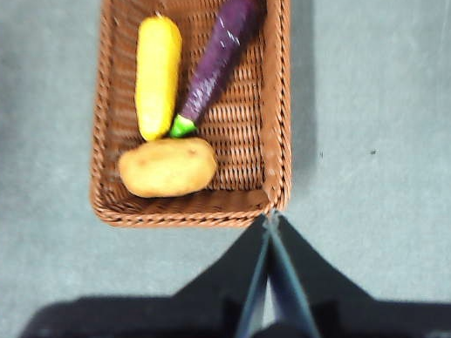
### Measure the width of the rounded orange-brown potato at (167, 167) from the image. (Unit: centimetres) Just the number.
5.4

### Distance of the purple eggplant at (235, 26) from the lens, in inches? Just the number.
15.2

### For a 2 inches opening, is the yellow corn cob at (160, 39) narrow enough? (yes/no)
yes

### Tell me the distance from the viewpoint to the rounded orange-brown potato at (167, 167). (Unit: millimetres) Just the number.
359

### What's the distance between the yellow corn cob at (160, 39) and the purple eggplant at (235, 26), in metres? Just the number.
0.079

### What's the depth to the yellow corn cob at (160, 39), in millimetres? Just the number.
397

